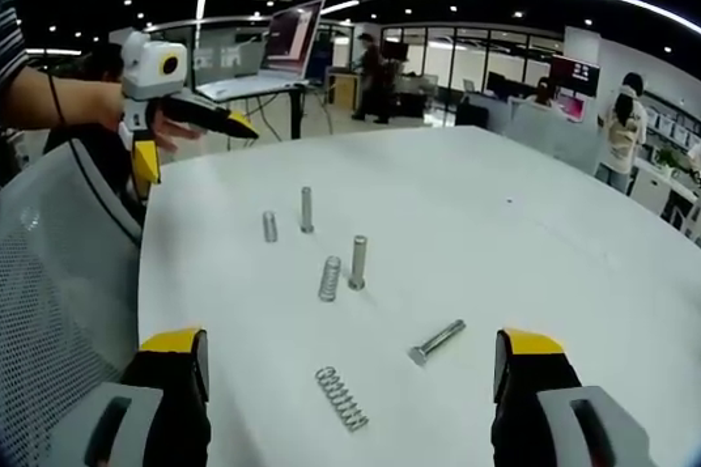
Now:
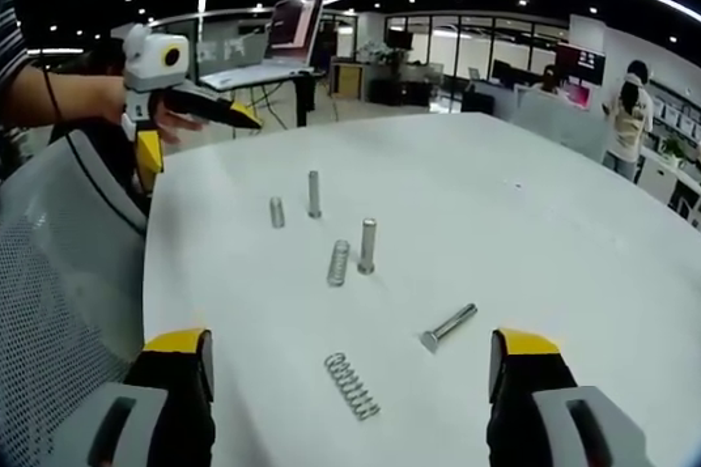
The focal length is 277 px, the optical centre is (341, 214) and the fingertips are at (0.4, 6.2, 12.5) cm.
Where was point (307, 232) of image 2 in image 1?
[300, 247]
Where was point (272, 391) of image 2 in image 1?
[265, 403]
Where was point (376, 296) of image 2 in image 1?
[366, 311]
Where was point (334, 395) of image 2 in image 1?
[324, 407]
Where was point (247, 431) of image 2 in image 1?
[242, 442]
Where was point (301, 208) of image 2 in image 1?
[294, 223]
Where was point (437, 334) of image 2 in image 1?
[425, 349]
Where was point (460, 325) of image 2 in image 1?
[449, 340]
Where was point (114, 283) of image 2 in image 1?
[110, 291]
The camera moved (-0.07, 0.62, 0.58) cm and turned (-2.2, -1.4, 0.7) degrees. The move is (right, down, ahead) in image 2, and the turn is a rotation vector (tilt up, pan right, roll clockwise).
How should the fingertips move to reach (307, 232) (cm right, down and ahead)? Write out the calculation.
Same point in image 1: (300, 247)
Lens distortion: small
With the camera's turn undone = (300, 247) rotated by (2.2, 1.4, -0.7) degrees = (307, 237)
Parallax in y = 237 - 232 = 5 px, too small to triangulate
Depth ≈ 32.1 cm
Right of the camera = (x - centre x) · depth / focal length = (307 - 341) · 32.1 / 277 = -3.9 cm
Down from the camera = (y - centre y) · depth / focal length = (232 - 214) · 32.1 / 277 = 2.1 cm
From the fingertips = (right, down, depth) - fingertips = (-3.9, 2.1, 32.1) - (0.4, 6.2, 12.5) = (-4.3, -4.1, 19.6) cm
Between the fingers? no
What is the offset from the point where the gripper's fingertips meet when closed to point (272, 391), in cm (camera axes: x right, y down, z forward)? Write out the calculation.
Same point in image 1: (265, 403)
Lens distortion: too large to triangulate
Depth ≈ 15.9 cm
Right of the camera ≈ -4.8 cm
Down from the camera ≈ 12.2 cm
From the fingertips = (right, down, depth) - fingertips = (-4.8, 12.2, 15.9) - (0.4, 6.2, 12.5) = (-5.2, 6.0, 3.4) cm
Between the fingers? no
